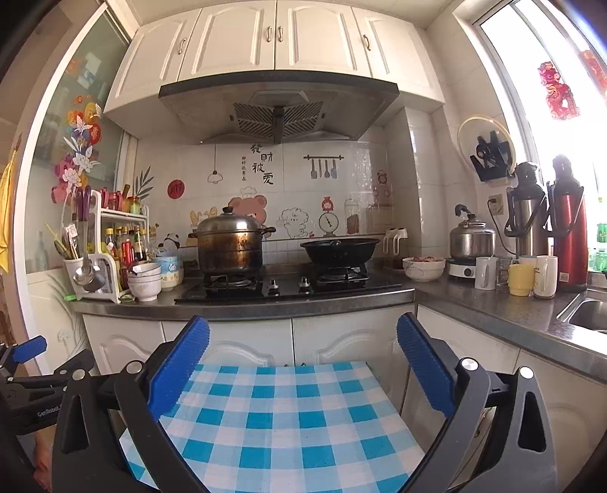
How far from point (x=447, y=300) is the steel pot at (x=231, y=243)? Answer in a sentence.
The straight-line distance between the steel pot at (x=231, y=243) and point (x=447, y=300) is 69.1 centimeters.
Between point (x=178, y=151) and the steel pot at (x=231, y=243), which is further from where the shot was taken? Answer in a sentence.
Checking the steel pot at (x=231, y=243) against point (x=178, y=151), the farther from the camera turns out to be point (x=178, y=151).
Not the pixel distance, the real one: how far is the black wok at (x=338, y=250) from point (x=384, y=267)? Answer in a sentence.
distance from the black wok at (x=338, y=250) to point (x=384, y=267) is roughly 42.3 centimeters
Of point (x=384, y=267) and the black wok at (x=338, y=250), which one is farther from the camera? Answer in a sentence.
Between the black wok at (x=338, y=250) and point (x=384, y=267), the one lying at greater depth is point (x=384, y=267).
